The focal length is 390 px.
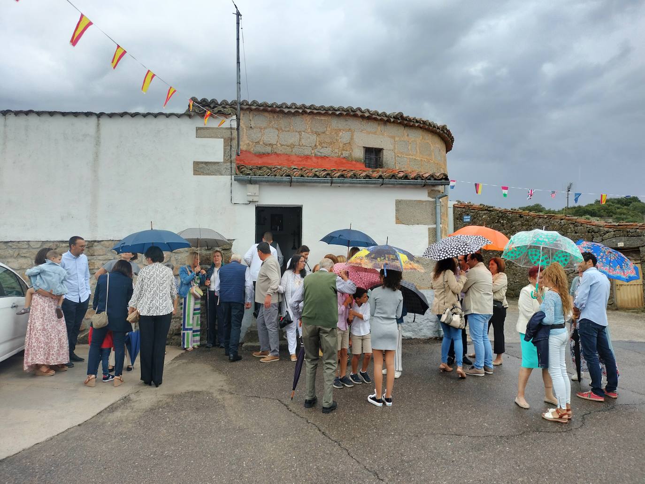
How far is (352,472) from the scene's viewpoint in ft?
9.91

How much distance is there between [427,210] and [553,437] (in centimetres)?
490

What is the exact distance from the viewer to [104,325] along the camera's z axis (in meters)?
4.75

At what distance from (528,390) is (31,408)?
5709 millimetres

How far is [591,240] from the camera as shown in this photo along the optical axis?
44.4 feet

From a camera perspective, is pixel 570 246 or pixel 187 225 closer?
pixel 570 246

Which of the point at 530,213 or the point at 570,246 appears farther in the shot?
the point at 530,213

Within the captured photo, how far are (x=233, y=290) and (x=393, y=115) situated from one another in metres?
7.49

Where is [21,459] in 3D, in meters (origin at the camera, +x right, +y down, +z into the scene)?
(-2.45, 1.77, 3.20)

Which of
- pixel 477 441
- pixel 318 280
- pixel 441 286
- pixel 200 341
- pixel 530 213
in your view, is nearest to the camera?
pixel 477 441

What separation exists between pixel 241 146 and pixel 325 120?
7.98ft

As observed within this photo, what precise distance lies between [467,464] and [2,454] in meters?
3.82

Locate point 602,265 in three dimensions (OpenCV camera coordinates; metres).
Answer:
(3.63, 0.30, 5.10)

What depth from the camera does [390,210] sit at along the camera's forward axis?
7.84 meters

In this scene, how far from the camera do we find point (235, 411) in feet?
13.6

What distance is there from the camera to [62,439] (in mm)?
3564

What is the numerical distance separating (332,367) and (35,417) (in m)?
3.05

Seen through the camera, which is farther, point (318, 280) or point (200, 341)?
point (200, 341)

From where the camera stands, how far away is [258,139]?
34.2 feet

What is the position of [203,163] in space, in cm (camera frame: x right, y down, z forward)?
(-227, -149, 749)

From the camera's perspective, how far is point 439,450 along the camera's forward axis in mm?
3371

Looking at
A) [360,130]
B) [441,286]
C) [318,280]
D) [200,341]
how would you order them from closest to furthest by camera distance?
[318,280]
[441,286]
[200,341]
[360,130]

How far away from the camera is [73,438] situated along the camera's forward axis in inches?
141
